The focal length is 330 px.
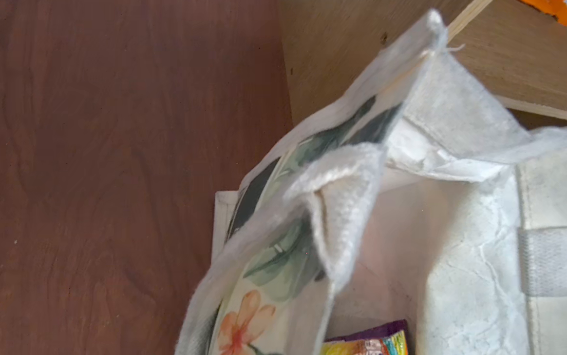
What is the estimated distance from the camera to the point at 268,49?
17.40 inches

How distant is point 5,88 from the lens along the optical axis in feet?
1.01

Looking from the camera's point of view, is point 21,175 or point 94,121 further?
point 94,121

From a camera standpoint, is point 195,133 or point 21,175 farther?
point 195,133

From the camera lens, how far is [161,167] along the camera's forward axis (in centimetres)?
33.1

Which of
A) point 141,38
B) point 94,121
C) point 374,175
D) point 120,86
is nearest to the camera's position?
point 374,175

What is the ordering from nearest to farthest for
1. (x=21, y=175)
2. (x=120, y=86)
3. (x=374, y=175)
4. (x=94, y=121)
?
(x=374, y=175) < (x=21, y=175) < (x=94, y=121) < (x=120, y=86)

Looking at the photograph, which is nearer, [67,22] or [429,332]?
[429,332]

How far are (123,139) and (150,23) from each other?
0.14 meters

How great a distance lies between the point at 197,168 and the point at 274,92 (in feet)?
0.45

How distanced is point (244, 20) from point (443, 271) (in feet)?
1.22

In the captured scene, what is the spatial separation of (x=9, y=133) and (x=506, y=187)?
15.08 inches

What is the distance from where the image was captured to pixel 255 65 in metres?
0.42

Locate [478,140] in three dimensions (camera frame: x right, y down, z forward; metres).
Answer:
(0.098, -0.017, 0.165)

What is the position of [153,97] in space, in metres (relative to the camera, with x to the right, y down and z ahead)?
(-0.134, -0.075, 0.356)

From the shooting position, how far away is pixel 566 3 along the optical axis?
15.08 inches

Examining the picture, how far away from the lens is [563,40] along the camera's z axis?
379 mm

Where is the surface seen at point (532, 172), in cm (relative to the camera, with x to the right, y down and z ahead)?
(14.6, -0.2, 18.8)

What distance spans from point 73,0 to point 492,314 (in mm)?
459

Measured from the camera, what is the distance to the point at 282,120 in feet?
1.34

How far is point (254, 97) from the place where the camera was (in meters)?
0.41

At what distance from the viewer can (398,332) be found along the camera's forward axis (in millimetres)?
219

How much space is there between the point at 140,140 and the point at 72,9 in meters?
0.15
